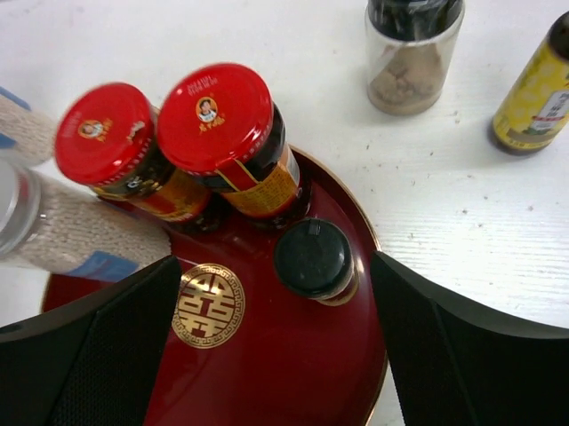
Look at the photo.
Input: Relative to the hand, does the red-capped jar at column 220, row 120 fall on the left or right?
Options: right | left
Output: left
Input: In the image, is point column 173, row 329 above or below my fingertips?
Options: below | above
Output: below
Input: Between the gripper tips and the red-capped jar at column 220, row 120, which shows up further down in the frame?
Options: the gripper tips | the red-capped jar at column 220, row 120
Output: the gripper tips
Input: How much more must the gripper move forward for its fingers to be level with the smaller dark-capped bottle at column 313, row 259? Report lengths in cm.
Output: 1.5 centimetres.
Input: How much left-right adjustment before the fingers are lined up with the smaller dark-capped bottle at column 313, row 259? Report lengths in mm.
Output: 19 millimetres to the right.
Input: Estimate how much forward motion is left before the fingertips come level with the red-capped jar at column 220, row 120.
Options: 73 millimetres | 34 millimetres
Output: 73 millimetres
